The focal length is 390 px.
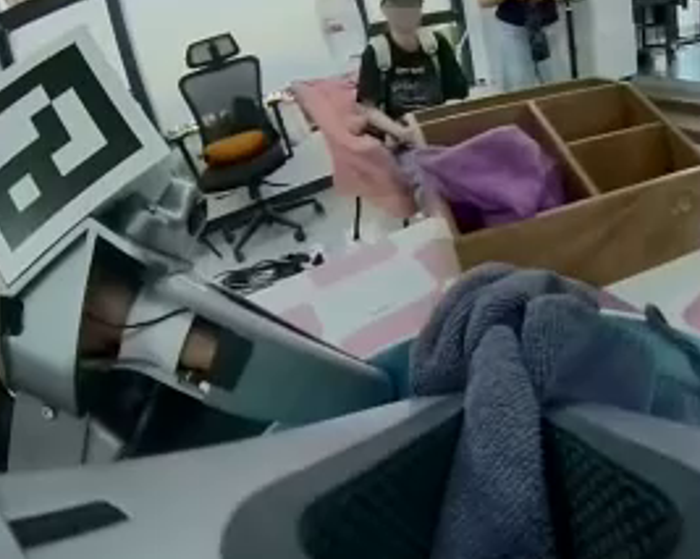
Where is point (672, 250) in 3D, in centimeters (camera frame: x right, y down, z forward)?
(22.3, -1.3, 21.7)

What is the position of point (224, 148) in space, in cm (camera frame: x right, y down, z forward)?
(-76.7, -73.5, 236.1)

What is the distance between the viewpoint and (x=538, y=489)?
0.276 ft

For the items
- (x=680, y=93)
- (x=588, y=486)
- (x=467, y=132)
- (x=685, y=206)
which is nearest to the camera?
(x=588, y=486)

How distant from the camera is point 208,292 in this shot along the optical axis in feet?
0.47

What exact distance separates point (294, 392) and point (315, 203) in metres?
2.61

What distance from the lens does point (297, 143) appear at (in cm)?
277.2

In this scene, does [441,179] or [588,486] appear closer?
[588,486]

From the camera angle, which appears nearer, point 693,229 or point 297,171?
point 693,229

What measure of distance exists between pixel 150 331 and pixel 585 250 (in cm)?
22.8

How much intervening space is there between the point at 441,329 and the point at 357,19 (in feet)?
9.07

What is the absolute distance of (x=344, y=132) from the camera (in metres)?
1.71

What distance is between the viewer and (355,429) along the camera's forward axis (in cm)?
9.6

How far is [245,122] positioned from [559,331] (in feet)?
8.62

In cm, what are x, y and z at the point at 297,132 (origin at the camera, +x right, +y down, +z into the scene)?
(-40.1, -99.7, 275.6)

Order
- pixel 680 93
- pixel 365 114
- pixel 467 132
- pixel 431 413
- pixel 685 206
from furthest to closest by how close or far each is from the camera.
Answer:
pixel 680 93 → pixel 365 114 → pixel 467 132 → pixel 685 206 → pixel 431 413

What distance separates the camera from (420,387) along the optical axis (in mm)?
117

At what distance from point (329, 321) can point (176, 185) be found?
0.567 feet

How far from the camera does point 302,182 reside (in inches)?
113.15

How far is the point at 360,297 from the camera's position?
33.2 centimetres

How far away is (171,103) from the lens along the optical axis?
8.883 feet

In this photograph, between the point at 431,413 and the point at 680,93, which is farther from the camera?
the point at 680,93

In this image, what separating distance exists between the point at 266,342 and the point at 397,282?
0.20m
